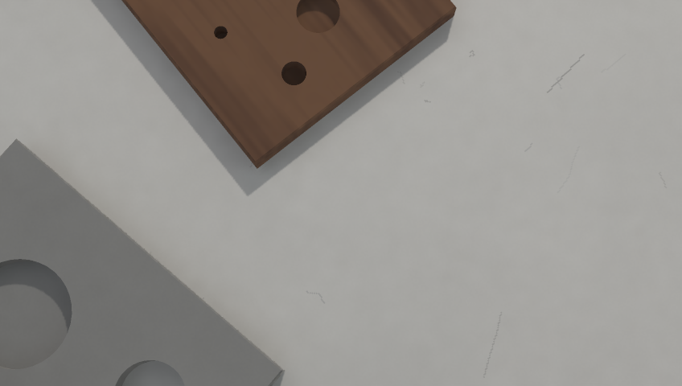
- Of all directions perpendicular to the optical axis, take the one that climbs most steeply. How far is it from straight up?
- 80°
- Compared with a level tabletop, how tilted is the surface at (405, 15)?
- 0°
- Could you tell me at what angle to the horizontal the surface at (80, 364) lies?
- 0°
